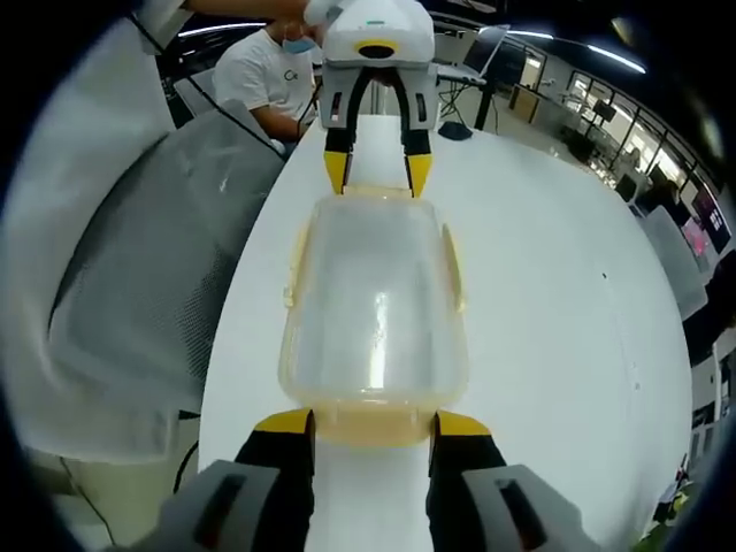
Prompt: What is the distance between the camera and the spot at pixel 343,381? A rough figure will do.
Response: 16 cm.

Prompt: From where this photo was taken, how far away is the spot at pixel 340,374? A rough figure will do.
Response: 17 cm.

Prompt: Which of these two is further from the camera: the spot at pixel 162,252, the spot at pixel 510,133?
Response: The spot at pixel 510,133.

